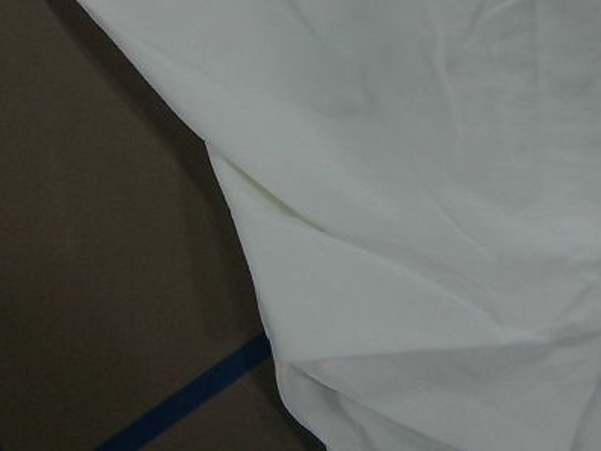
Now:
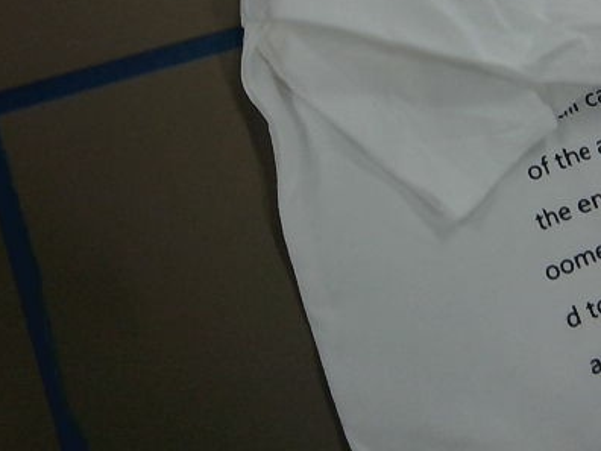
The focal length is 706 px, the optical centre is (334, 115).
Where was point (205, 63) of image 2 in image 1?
[241, 384]
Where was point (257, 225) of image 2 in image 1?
out of view
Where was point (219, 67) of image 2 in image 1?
[255, 385]
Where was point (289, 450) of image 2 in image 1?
out of view
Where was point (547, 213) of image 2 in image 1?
out of view
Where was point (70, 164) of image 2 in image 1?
out of view
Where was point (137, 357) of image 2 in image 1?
out of view
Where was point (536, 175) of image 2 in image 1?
out of view
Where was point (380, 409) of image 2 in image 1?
out of view
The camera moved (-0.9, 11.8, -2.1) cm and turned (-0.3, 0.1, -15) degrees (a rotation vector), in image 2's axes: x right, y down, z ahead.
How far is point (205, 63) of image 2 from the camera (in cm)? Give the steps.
Match in image 1: (241, 384)
Lens distortion: small
With the camera's turn undone = (241, 384) rotated by (0.3, -0.1, 15) degrees = (174, 347)
Disparity in y = 347 − 63 = 284 px
Pixels from centre = 347 − 115 = 232 px
Depth = (focal length × move down − pixels from centre × move ahead) / disparity = (706 × 11.8 − 232 × (-2.1)) / 284 = (8330.8 − (-487.2)) / 284 = 8818 / 284 = 31.0 cm
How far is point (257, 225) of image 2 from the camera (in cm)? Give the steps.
Match in image 1: out of view, so can't triangulate
Estimated depth ≈ 30.2 cm
